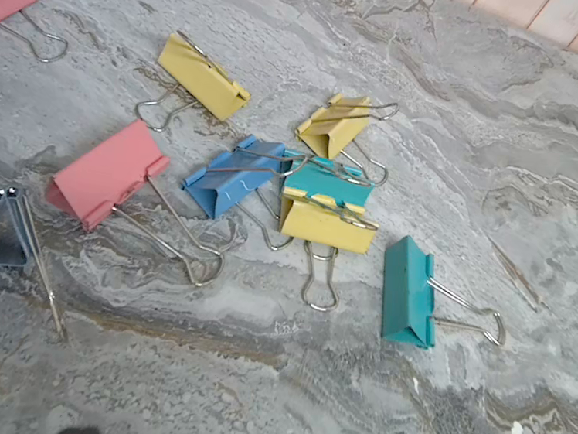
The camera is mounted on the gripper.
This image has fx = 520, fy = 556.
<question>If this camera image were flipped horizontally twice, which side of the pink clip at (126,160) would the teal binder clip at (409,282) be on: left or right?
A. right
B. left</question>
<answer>A. right</answer>
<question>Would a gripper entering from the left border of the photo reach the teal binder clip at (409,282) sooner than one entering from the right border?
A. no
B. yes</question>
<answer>A. no</answer>
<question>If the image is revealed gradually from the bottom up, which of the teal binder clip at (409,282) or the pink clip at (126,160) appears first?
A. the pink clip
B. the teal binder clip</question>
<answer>B. the teal binder clip</answer>
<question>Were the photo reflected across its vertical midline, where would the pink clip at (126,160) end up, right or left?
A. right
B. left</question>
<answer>A. right</answer>
